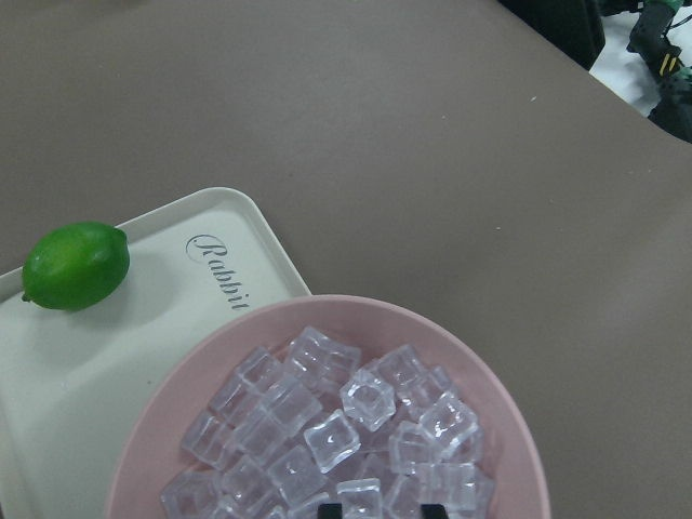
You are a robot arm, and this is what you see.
Estimate how far from the lens the spot at pixel (503, 37) is. In m, please. A rough figure will do. Reply in plain English.
Answer: 0.52 metres.
What's the distance from my viewpoint to the spot at pixel (345, 388), in m? A rough figure will do. Reply in plain English.
Answer: It's about 0.28 metres away.
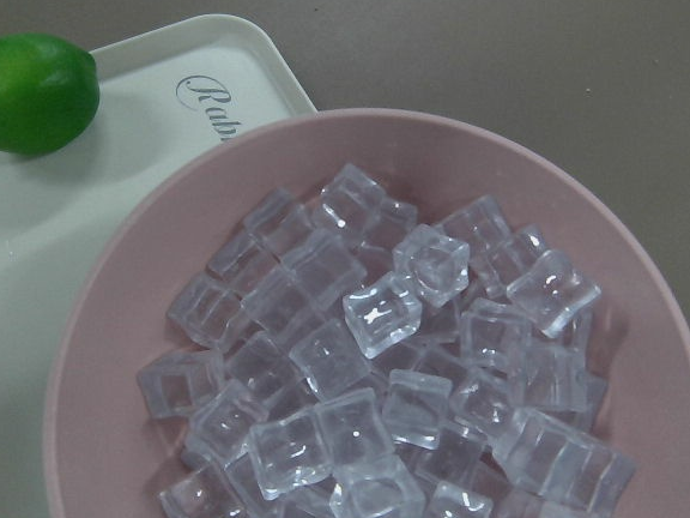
Estimate how far from the lens the spot at pixel (74, 140) is. In m, please. A rough figure will do. Reply in plain English.
Answer: 0.31 metres.
What's the distance from my viewpoint to the spot at pixel (145, 64), in m? A rough figure will do. Reply in plain English.
Answer: It's about 0.33 metres away.
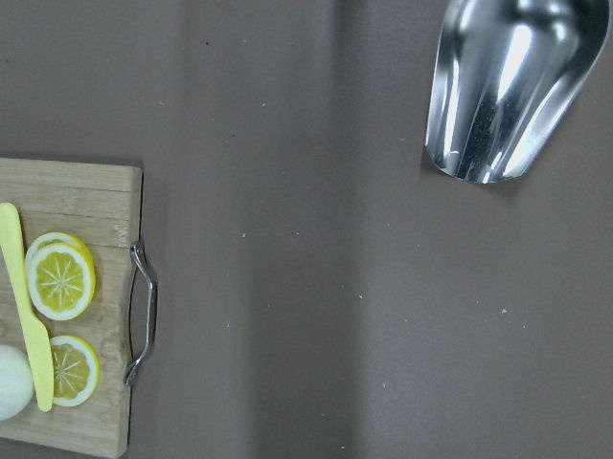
Estimate how far from the lens the spot at pixel (524, 305) is. In m, please. A rough figure will do. Reply in plain English.
Answer: 0.32 metres.
What's the distance from my viewpoint to the spot at pixel (283, 282), in m? A rough figure will do. Reply in plain English.
Answer: It's about 0.35 metres away.
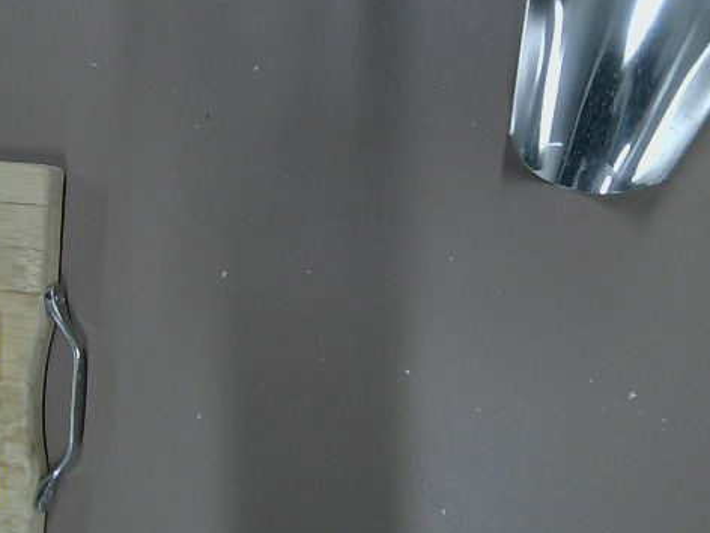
Estimate how far from the lens the spot at pixel (587, 63) is. In m, please. A rough figure will do. Reply in plain English.
Answer: 0.30 metres.
What's the distance from my viewpoint to the spot at pixel (56, 264), in m? A rough figure will do. Reply in plain English.
Answer: It's about 0.36 metres away.
